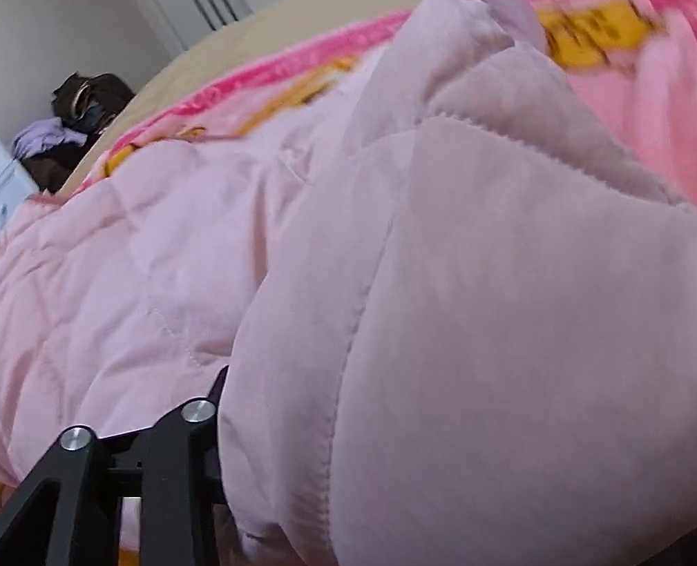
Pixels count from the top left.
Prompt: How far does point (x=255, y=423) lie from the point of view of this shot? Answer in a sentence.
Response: That's 70 millimeters.

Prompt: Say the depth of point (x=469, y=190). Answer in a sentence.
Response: Point (x=469, y=190) sits about 61 millimeters away.

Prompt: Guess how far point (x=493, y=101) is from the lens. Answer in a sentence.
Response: Its depth is about 62 millimeters.

